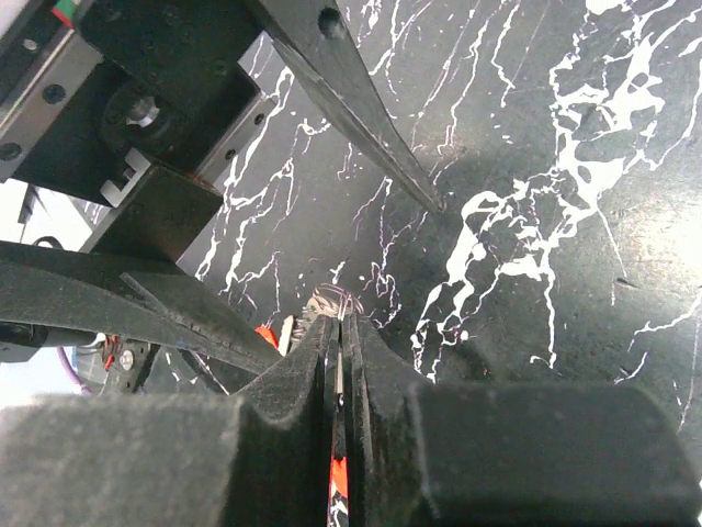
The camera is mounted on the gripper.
[request] Judge whether point [507, 373] lies more than 30 cm away from the camera.
A: Yes B: No
[reply] B
[request] Find the difference in distance from the camera, point [586, 138] versus point [23, 110].
A: 8.4 cm B: 18.3 cm
[reply] A
[request] Say which is more distant from the camera: point [569, 504] or point [359, 65].
A: point [569, 504] B: point [359, 65]
[reply] B
